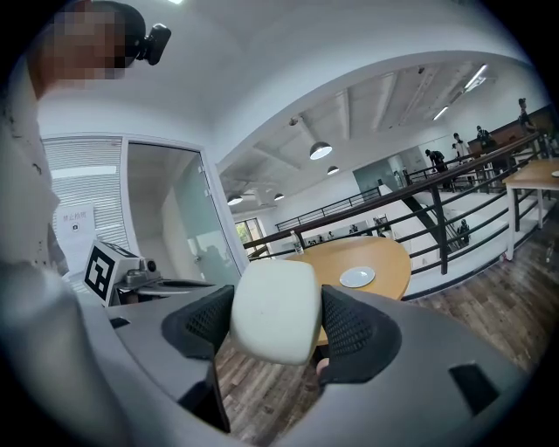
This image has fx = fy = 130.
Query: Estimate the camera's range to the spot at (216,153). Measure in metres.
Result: 1.595 metres
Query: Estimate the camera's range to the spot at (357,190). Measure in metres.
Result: 5.433 metres
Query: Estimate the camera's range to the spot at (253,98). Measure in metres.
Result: 1.243 metres
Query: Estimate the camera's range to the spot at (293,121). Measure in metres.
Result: 2.262 metres
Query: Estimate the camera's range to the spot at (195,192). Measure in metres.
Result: 1.353 metres
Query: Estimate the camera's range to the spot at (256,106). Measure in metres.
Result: 1.236 metres
